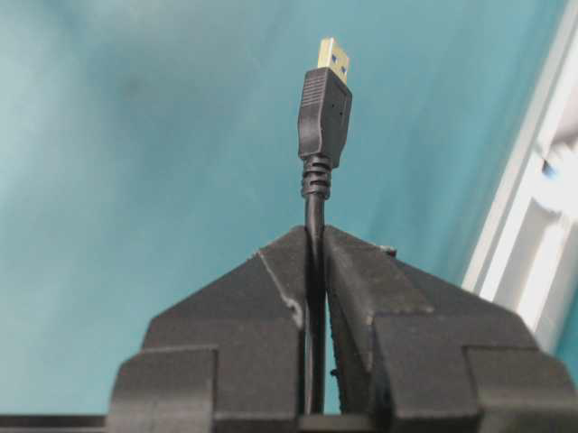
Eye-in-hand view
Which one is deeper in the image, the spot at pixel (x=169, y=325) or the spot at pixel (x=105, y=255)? the spot at pixel (x=105, y=255)
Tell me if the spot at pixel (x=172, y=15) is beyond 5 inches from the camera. yes
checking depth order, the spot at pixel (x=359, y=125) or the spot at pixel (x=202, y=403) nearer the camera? the spot at pixel (x=202, y=403)
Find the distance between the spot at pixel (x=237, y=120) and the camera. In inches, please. 9.3 inches
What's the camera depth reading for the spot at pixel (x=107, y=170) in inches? 8.9 inches
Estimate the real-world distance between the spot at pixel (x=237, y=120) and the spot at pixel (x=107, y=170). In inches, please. 2.2 inches
